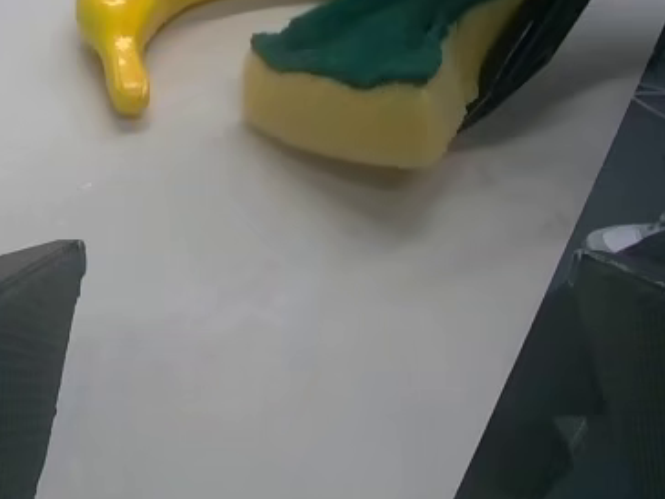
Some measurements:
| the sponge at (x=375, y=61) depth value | 214 millimeters |
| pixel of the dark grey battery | Not in this picture |
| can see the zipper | NO |
